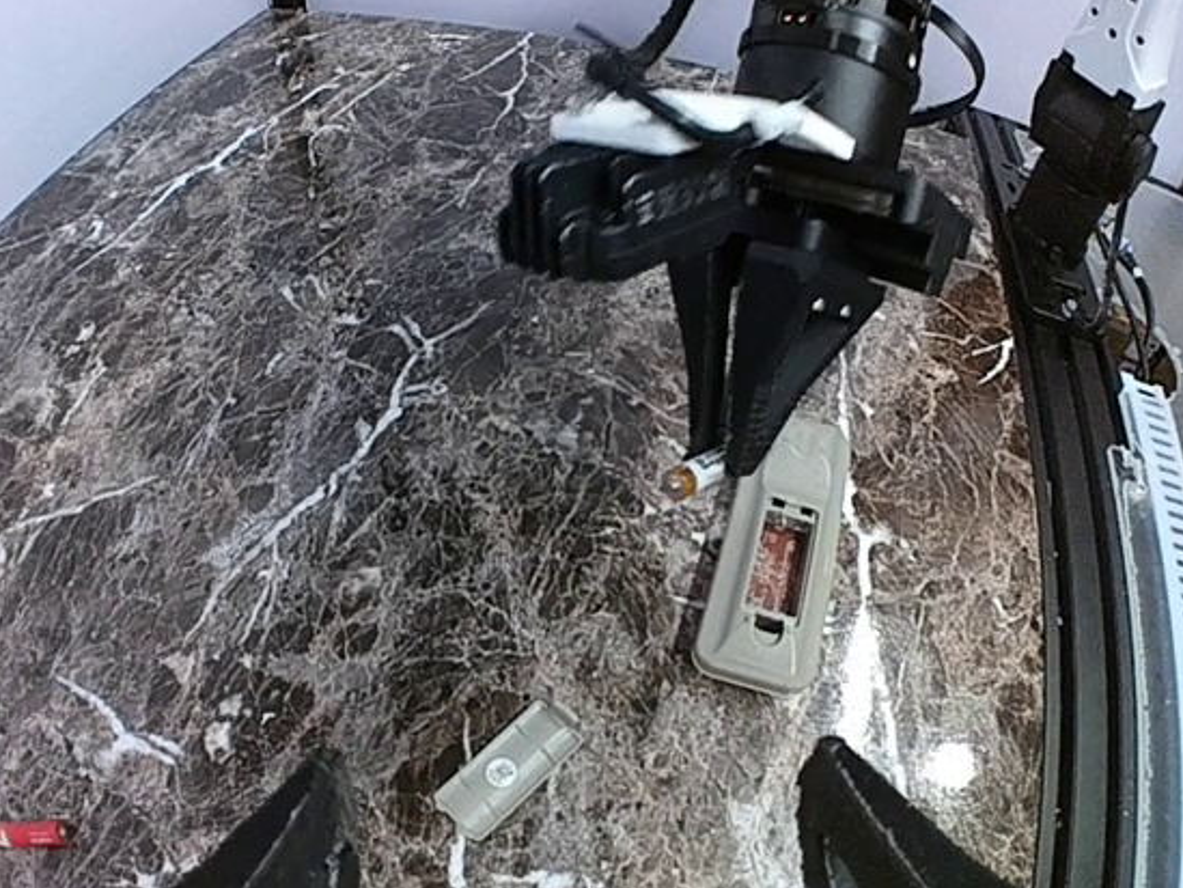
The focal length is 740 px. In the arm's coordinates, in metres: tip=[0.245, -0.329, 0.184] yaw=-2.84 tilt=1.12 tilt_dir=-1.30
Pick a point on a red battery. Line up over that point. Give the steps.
Red battery: at (14, 833)
Spot straight below the gripper: (548, 864)
Error right in the picture: about -0.210 m
Error up in the picture: about -0.022 m, after correcting for the viewing angle (in raw pixels, the point is above the landing spot)
Picture right, in the arm's axes = (cos(yaw), sin(yaw)) = (cos(-2.84), sin(-2.84)) = (-0.955, -0.297)
Picture up, in the arm's axes = (-sin(yaw), cos(yaw)) = (0.297, -0.955)
Move = error right * picture right + error up * picture up = -0.210 * (-0.955, -0.297) + (-0.022) * (0.297, -0.955) = (0.194, 0.083) m
Goal = tip + move = (0.245, -0.329) + (0.194, 0.083) = (0.439, -0.246) m
Length of the move = sqrt(0.194^2 + 0.083^2) = 0.211 m
Lined up to begin with (within 0.02 m)? 0.211 >= 0.02, so no
